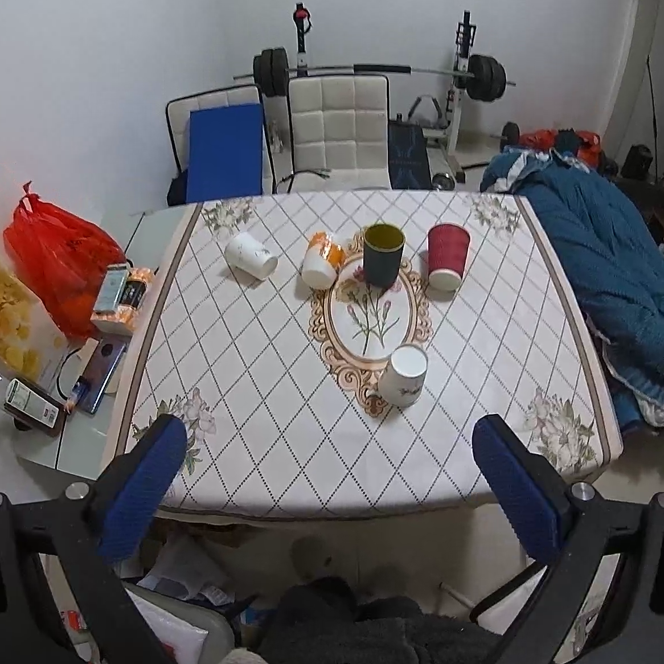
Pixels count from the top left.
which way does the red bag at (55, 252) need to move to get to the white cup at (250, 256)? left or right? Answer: right
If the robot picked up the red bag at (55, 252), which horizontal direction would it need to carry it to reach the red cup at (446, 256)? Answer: right
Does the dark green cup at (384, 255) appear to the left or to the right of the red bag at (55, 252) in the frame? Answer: right
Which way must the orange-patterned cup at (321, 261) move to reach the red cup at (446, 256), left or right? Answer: right
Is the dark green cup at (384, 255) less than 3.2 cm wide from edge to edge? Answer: no
